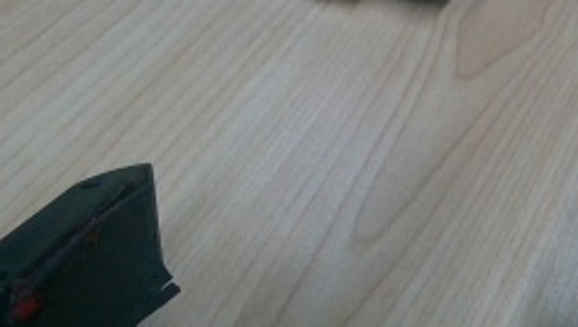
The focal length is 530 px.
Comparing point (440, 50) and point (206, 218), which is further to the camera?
point (440, 50)

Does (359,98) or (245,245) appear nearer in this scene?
(245,245)

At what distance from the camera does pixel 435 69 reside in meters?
0.148

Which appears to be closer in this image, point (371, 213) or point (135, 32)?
point (371, 213)

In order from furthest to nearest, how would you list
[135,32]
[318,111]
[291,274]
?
1. [135,32]
2. [318,111]
3. [291,274]

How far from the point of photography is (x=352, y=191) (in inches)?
5.08

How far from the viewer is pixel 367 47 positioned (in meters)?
0.157

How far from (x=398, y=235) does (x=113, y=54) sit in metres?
0.106

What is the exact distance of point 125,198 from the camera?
8.5 cm

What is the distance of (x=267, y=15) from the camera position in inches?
6.77

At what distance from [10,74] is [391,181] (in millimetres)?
122

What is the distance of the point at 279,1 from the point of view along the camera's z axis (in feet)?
0.575

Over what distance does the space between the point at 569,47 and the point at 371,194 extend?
7.6 cm

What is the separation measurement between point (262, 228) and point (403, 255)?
1.33 inches

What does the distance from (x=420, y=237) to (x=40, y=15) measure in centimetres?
14.7

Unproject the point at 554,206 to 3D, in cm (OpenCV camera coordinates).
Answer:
(6.3, 1.0, 11.8)

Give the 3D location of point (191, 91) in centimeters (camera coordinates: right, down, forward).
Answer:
(-2.7, -2.1, 15.7)

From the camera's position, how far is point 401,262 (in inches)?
4.58

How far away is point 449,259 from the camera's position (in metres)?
0.115

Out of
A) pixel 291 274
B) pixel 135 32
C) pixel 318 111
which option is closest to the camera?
pixel 291 274

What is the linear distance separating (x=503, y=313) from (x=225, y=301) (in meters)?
0.060

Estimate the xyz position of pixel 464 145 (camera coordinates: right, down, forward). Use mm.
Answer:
(45, -5, 132)

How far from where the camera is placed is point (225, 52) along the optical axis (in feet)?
0.539
